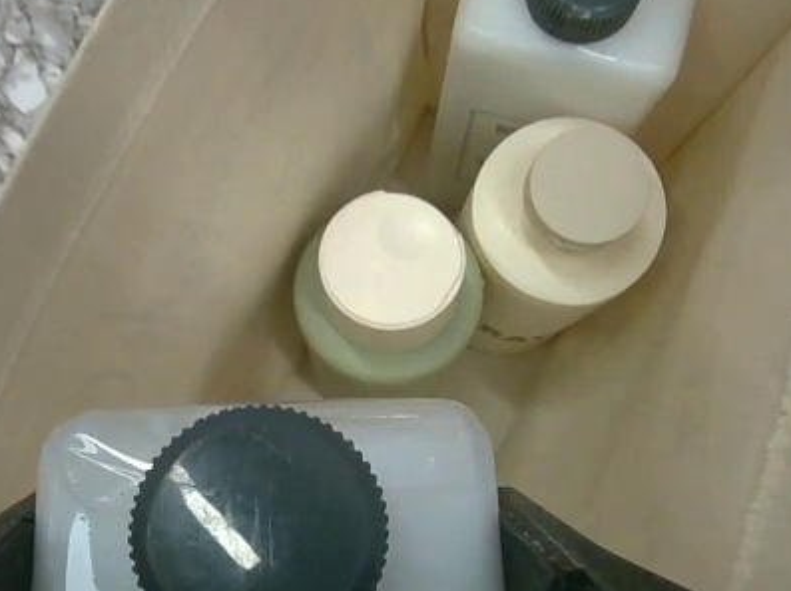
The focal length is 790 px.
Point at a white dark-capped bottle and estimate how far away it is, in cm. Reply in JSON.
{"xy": [260, 530], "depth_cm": 10.4}
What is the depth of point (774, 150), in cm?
21.3
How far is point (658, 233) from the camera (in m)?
0.272
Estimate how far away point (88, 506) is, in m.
0.121
